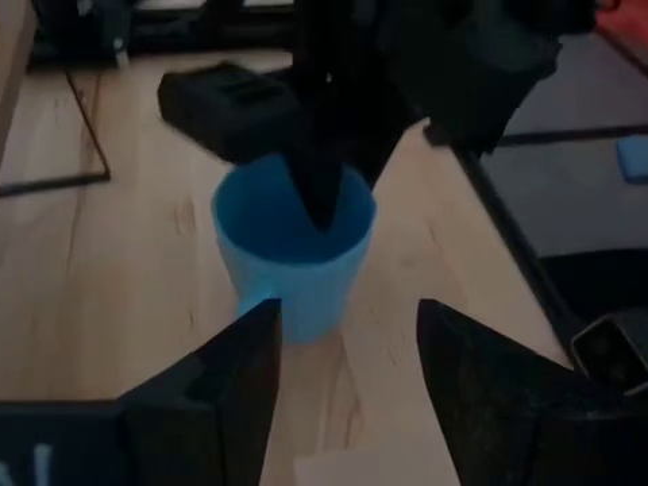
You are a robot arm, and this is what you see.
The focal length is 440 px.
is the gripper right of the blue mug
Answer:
yes
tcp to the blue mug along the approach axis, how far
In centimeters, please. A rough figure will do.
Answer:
approx. 9 centimetres
